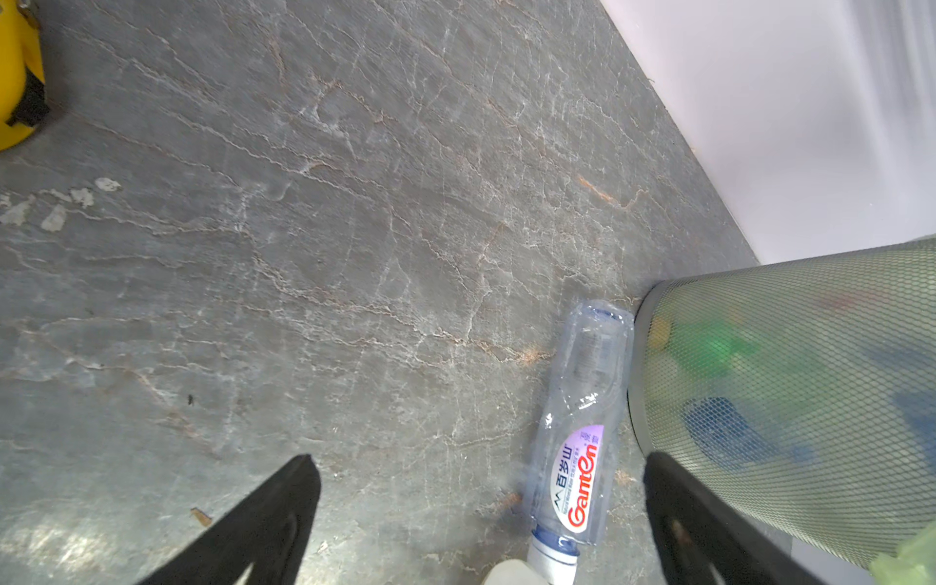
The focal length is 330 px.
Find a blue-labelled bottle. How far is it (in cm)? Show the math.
Position in the image: (573, 464)
Edges: (536, 435), (616, 450)
Size in pixels = √((616 - 536)² + (450 - 435)²) = 81 px
Real size ≈ 5.5 cm
Depth = focal length × real size / size in pixels = 330 × 5.5 / 81 = 22.4 cm
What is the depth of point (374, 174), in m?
0.206
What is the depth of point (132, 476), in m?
0.139
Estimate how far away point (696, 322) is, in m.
0.307
